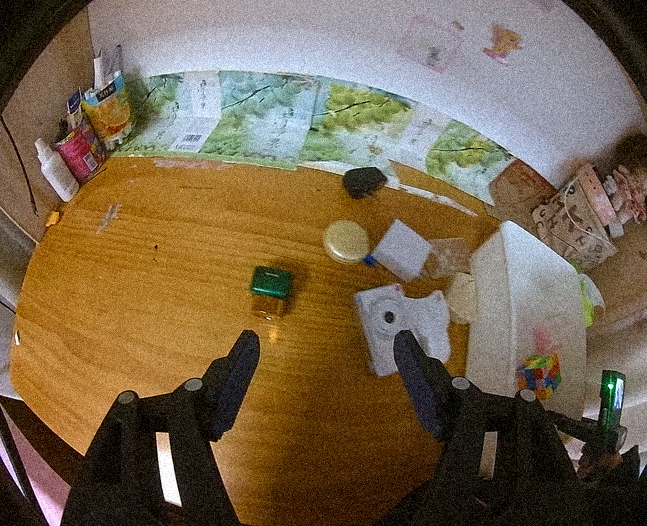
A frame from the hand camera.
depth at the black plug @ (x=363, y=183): 30.5 centimetres
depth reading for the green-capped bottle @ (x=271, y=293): 21.6 centimetres
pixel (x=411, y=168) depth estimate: 37.5 centimetres
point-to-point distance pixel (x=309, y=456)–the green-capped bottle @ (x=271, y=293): 16.7 centimetres
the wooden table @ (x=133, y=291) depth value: 22.1 centimetres
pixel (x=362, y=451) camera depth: 20.5 centimetres
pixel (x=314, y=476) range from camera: 18.6 centimetres
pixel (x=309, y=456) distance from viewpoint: 19.5 centimetres
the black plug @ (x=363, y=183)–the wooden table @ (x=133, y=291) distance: 31.1 centimetres
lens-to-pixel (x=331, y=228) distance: 28.0 centimetres
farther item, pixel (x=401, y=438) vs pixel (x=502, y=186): Pixel (x=502, y=186)
